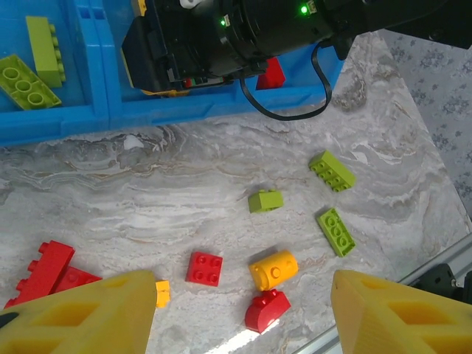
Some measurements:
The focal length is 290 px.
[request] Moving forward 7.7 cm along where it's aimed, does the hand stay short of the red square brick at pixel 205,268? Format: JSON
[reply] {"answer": true}
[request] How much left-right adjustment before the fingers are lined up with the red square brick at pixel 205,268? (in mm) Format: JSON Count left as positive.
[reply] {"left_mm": 40}
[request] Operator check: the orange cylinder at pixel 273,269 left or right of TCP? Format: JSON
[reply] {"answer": "right"}
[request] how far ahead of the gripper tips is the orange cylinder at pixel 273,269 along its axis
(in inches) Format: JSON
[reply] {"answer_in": 7.1}
